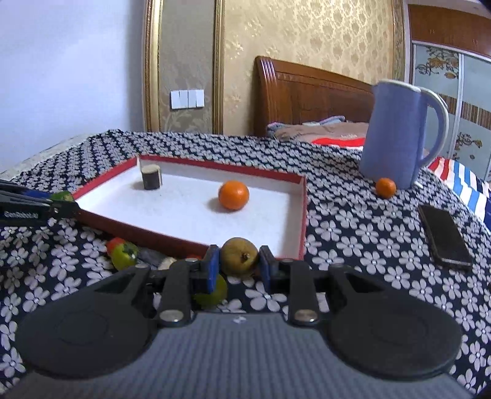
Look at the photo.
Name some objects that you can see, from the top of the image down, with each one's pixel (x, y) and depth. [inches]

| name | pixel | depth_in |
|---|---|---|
| wooden bed headboard | [287, 92] | 49.9 |
| white light switch | [183, 94] | 40.7 |
| white light switch | [200, 99] | 42.9 |
| white light switch | [191, 99] | 42.0 |
| white light switch | [175, 102] | 40.6 |
| blue pitcher | [392, 149] | 15.7 |
| black and white cylinder | [151, 173] | 13.8 |
| orange fruit | [385, 187] | 14.4 |
| orange fruit | [233, 195] | 12.0 |
| green lime | [65, 195] | 8.1 |
| white tray | [186, 207] | 12.7 |

